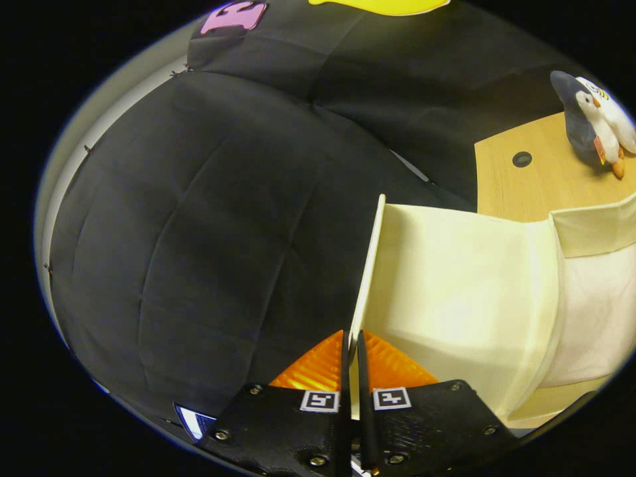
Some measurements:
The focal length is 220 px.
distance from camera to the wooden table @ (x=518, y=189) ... 30.6 centimetres
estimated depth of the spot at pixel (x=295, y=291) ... 61.2 centimetres
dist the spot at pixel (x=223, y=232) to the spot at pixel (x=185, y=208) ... 14.4 centimetres
